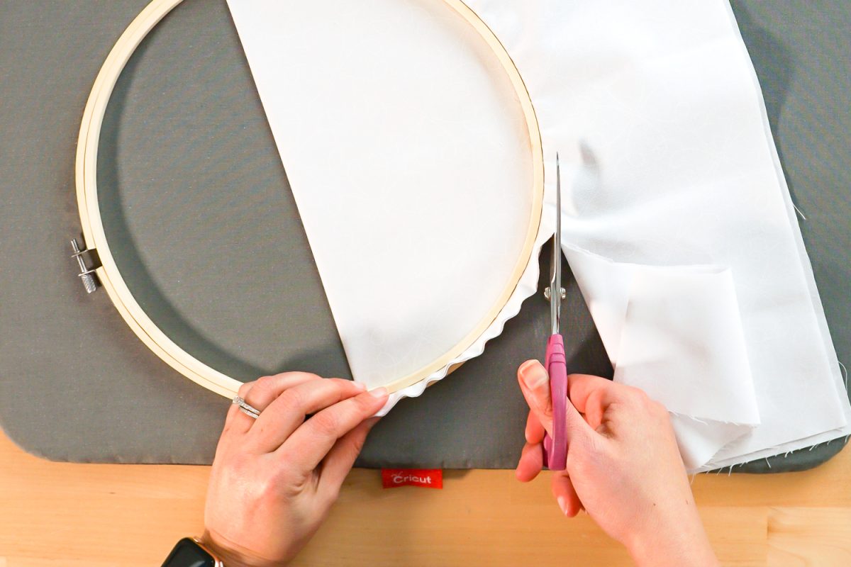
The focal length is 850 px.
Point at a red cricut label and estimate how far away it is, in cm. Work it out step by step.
Location: (412, 478)
Opposite edges: (381, 477), (442, 478)
Size in the image = sqrt((442 - 381)^2 + (478 - 477)^2) = 61 px
Actual size: about 4.3 cm
Depth = focal length * actual size / size in the image = 850 * 4.3 / 61 = 59.9 cm
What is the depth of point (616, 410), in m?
0.529
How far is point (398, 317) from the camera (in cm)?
58.8
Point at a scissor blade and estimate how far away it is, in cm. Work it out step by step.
Location: (557, 261)
Opposite edges: (554, 334), (557, 152)
Size in the image = sqrt((557 - 554)^2 + (334 - 152)^2) = 182 px
Actual size: about 11.8 cm
Depth = focal length * actual size / size in the image = 850 * 11.8 / 182 = 55.1 cm
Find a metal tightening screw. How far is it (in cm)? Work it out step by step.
Location: (84, 269)
Opposite edges: (71, 239), (93, 293)
Size in the image = sqrt((93 - 71)^2 + (293 - 239)^2) = 58 px
Actual size: about 4.0 cm
Depth = focal length * actual size / size in the image = 850 * 4.0 / 58 = 58.6 cm
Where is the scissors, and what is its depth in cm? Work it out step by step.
Location: (557, 354)
Opposite edges: (557, 153), (557, 469)
Size in the image = 469 - 153 = 316 px
Actual size: about 18.8 cm
Depth = focal length * actual size / size in the image = 850 * 18.8 / 316 = 50.6 cm
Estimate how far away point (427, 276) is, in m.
0.587
